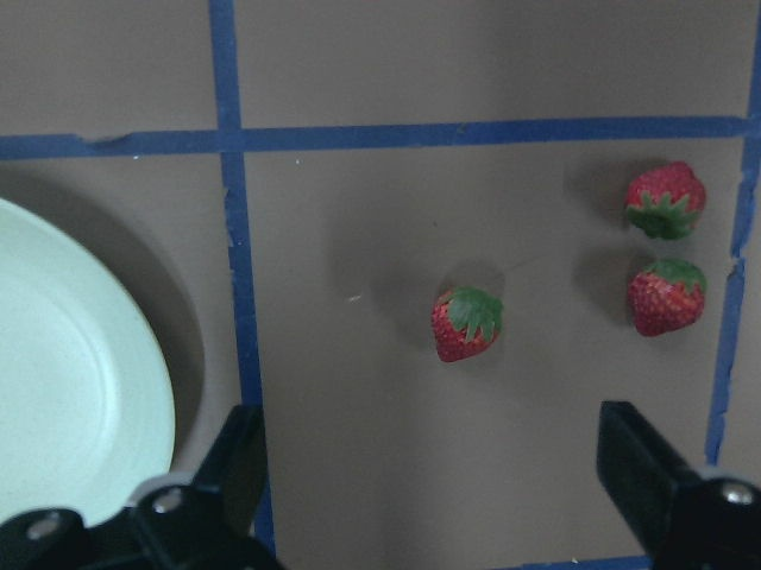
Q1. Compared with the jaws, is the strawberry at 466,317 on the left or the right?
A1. Right.

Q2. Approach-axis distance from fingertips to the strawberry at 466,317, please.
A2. 0.080 metres.

